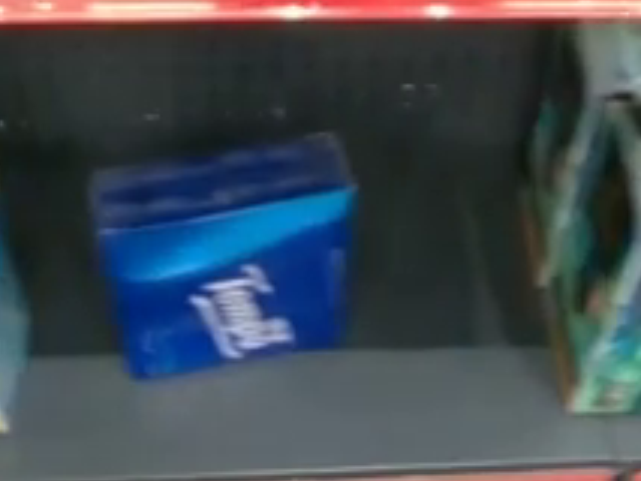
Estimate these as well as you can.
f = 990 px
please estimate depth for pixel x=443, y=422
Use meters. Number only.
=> 0.65
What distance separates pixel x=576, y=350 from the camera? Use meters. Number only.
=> 0.63
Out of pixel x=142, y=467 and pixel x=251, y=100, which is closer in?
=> pixel x=142, y=467
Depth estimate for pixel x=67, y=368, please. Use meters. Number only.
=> 0.67
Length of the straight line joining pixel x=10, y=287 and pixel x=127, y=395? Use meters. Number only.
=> 0.10
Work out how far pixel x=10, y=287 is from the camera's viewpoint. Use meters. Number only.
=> 0.65
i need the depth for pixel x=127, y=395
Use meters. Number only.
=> 0.66
